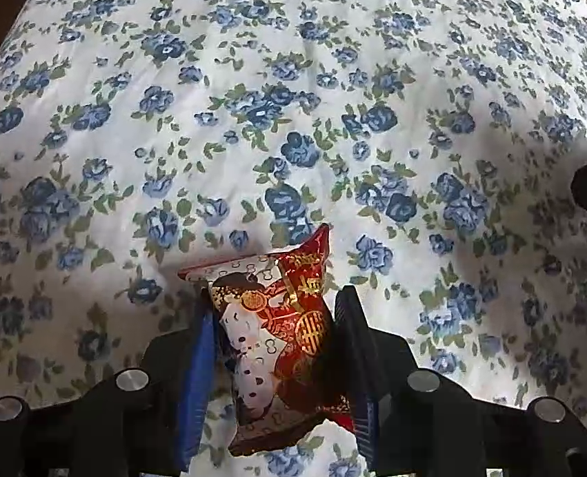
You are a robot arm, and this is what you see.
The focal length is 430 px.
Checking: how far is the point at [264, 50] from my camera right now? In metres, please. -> 0.184
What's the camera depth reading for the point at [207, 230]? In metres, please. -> 0.147
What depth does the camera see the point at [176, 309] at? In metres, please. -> 0.135
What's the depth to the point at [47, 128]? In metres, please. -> 0.151
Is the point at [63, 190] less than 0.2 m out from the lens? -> Yes
